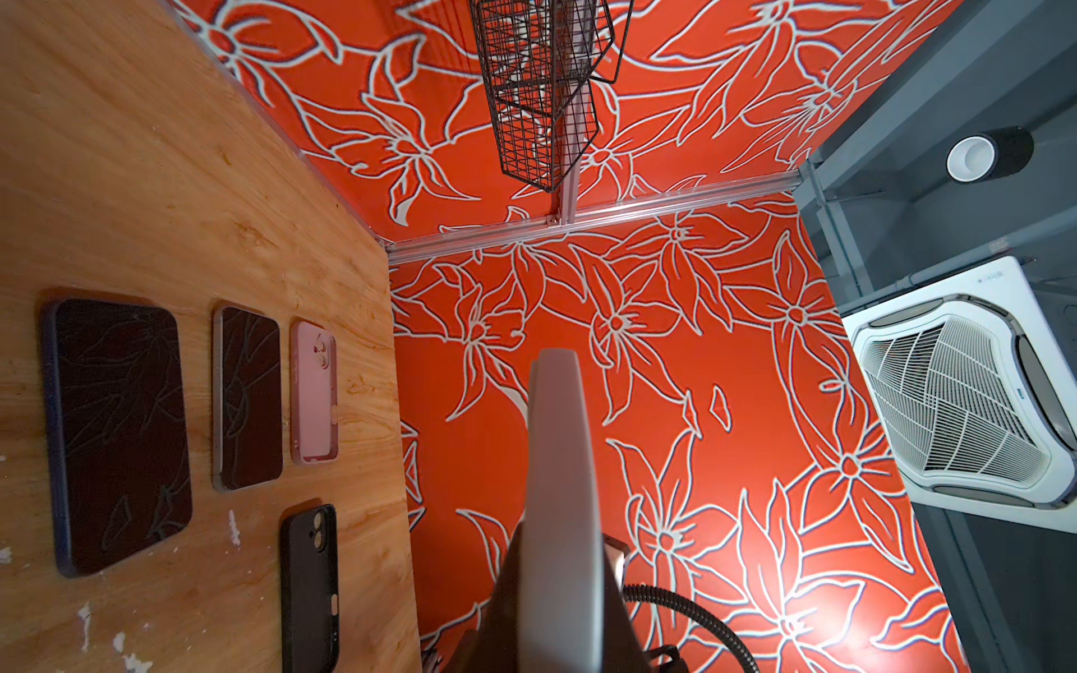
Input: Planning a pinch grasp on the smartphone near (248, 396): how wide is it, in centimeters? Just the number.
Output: 6.1
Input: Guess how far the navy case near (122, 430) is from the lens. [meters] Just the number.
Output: 0.235
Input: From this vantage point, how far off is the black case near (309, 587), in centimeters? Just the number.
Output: 37.7
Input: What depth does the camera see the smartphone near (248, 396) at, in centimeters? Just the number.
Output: 33.9
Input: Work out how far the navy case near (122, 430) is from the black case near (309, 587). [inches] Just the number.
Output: 9.2
